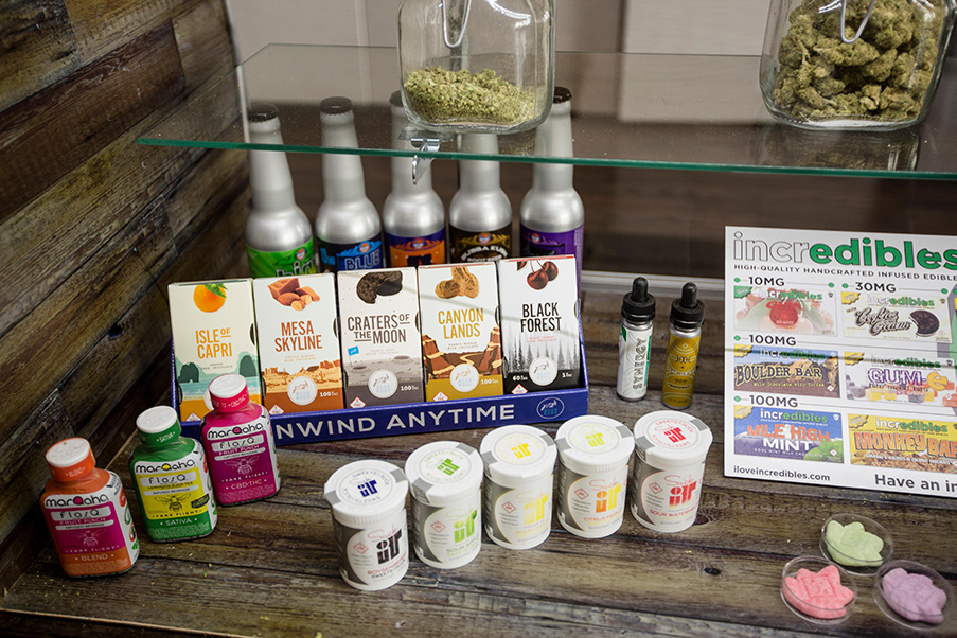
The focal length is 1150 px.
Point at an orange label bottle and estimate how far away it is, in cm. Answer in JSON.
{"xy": [87, 513], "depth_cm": 80.2}
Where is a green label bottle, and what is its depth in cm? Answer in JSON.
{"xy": [172, 479], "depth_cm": 83.0}
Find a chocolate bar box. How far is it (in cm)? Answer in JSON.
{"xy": [299, 343], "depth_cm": 92.8}
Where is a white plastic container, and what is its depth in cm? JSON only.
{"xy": [446, 503], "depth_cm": 80.8}
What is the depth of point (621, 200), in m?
1.161
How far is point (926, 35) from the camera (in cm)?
79.6
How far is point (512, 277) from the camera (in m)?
0.940
